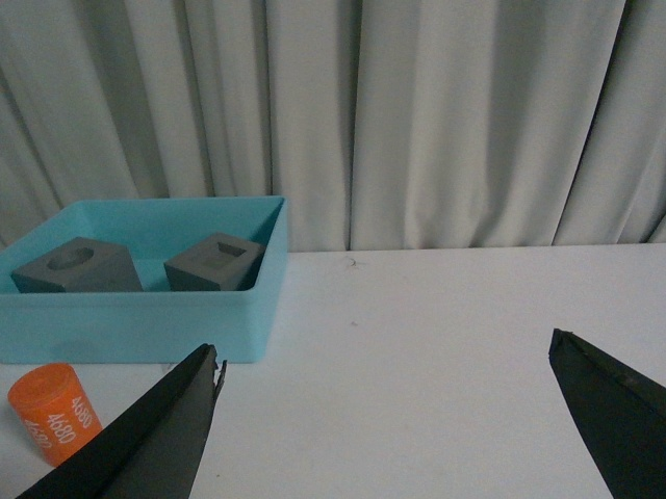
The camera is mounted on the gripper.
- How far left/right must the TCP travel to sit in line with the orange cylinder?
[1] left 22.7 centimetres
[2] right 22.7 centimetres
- 1
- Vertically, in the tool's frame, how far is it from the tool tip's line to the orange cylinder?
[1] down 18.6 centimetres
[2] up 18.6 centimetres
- 1
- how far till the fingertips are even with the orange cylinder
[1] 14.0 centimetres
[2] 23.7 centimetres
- 1
